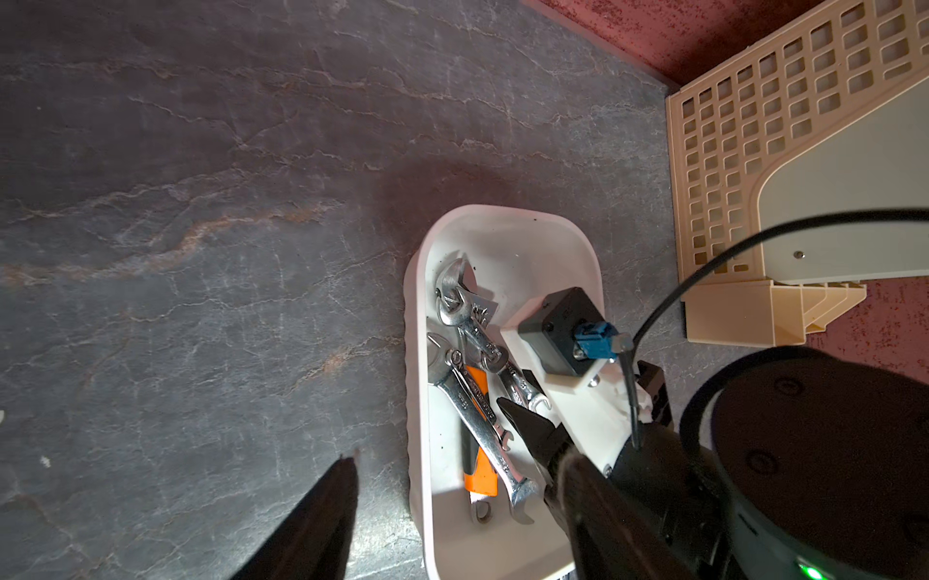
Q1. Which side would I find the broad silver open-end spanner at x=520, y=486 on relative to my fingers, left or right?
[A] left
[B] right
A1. [B] right

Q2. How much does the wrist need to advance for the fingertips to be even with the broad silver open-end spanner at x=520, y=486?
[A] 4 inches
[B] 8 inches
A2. [A] 4 inches

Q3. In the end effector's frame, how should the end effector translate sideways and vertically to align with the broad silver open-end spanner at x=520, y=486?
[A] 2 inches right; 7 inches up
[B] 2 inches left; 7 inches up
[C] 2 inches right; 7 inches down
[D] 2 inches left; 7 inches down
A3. [C] 2 inches right; 7 inches down

